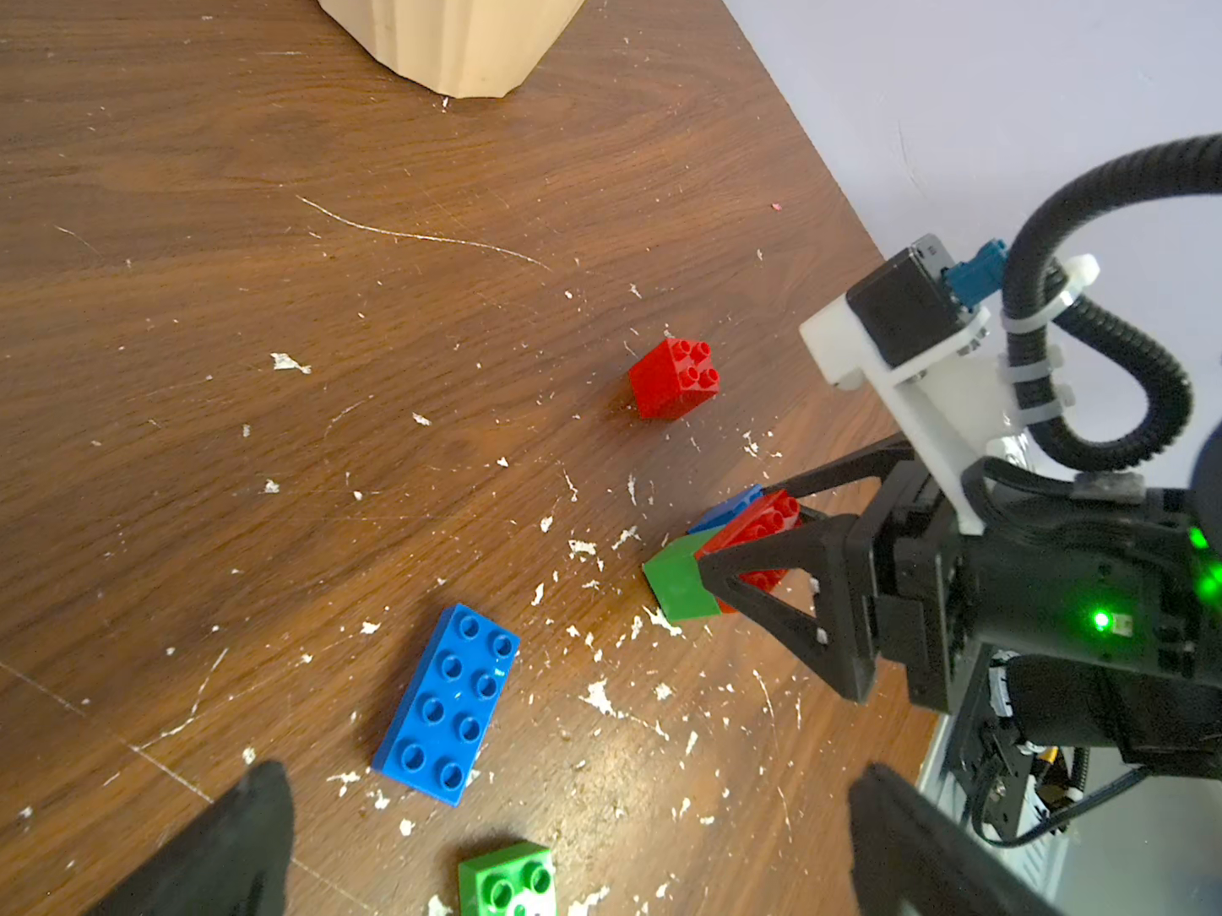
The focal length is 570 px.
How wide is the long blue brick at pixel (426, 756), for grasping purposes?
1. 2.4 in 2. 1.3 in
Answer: 2.
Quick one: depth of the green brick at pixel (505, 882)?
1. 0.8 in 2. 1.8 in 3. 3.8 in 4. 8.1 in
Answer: 4.
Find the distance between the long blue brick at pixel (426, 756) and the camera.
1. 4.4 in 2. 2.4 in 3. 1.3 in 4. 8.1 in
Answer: 4.
